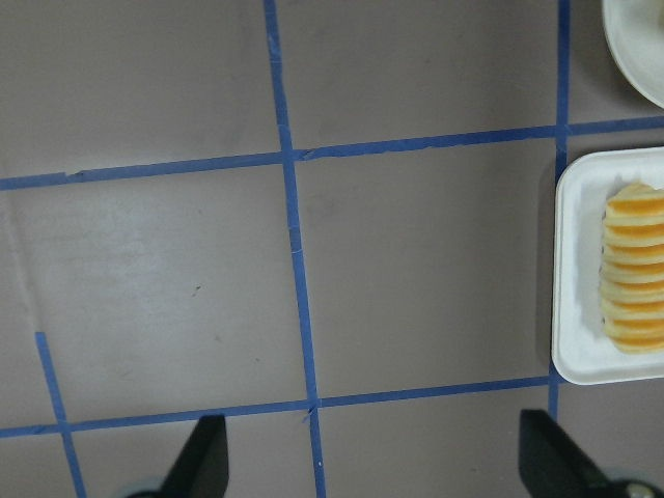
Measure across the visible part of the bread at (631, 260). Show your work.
True span ≈ 15.0 cm
Endpoints: (631, 185), (631, 352)
Apparent span = 352 − 185 = 167 px
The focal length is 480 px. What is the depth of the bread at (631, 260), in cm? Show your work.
Depth = focal length × true span ÷ apparent span = 480 × 15.0 ÷ 167 = 43.1 cm
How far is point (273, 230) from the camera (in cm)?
43.0
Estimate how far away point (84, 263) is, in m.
0.432
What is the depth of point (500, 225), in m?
0.434
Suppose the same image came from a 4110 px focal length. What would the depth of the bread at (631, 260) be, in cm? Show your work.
Depth = focal length × true span ÷ apparent span = 4110 × 15.0 ÷ 167 = 369.2 cm
